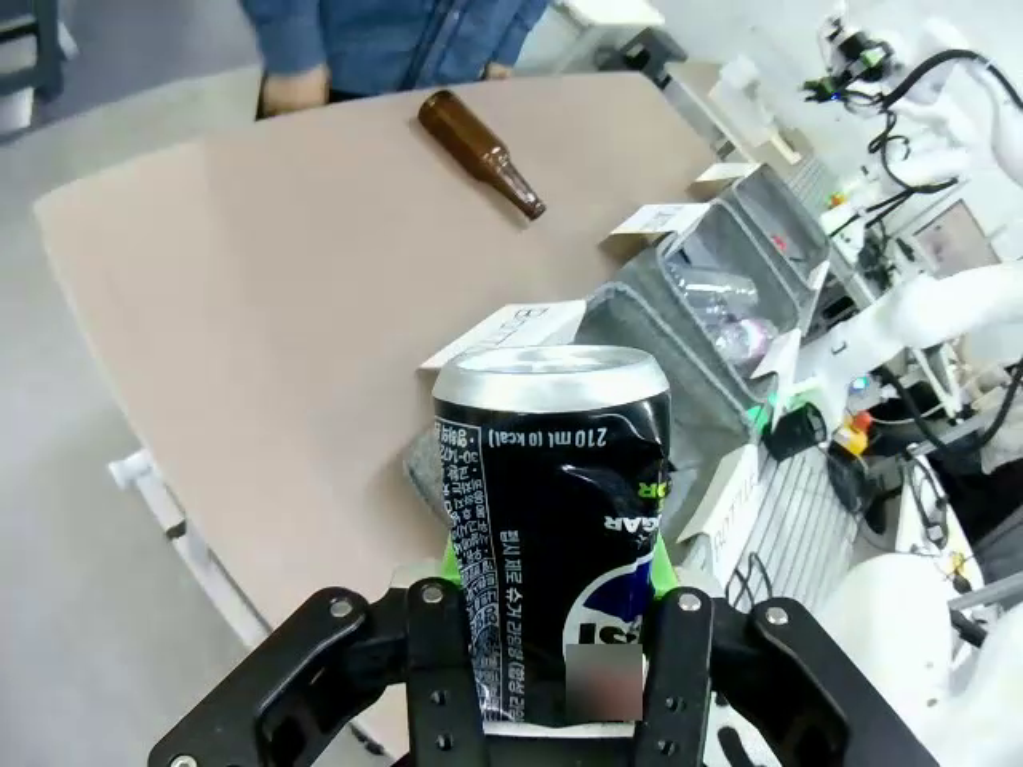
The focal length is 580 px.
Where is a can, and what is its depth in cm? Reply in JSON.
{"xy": [552, 432], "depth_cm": 9.4}
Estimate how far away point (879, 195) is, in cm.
191.4
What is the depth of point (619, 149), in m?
0.897
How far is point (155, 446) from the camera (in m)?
0.362
